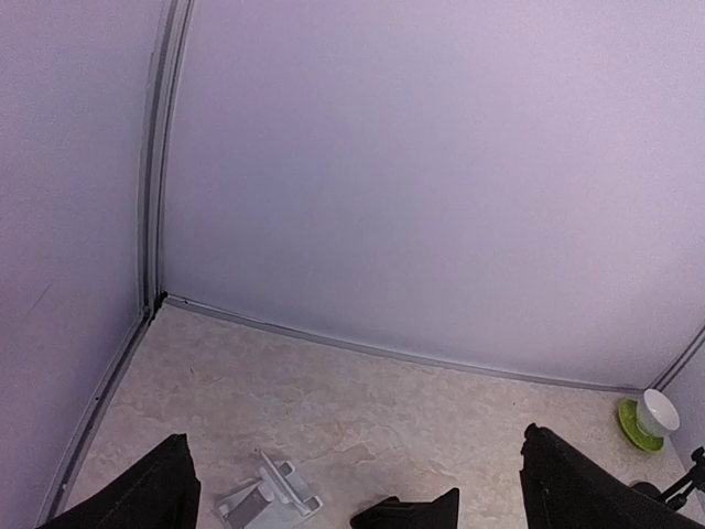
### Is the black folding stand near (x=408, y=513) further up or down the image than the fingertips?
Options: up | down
down

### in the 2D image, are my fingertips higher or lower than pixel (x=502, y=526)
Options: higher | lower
higher

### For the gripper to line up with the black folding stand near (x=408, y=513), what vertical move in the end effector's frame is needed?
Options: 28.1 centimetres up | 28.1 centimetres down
28.1 centimetres down

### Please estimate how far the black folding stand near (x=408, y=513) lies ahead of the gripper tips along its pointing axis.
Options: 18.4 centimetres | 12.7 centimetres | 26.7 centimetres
12.7 centimetres

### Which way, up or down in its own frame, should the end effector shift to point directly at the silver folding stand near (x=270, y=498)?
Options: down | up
down

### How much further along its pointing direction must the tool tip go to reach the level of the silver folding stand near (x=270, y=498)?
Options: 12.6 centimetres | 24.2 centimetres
12.6 centimetres

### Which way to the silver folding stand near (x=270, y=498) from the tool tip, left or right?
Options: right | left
left

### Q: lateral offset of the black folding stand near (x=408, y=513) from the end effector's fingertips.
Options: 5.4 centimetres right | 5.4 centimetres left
5.4 centimetres right

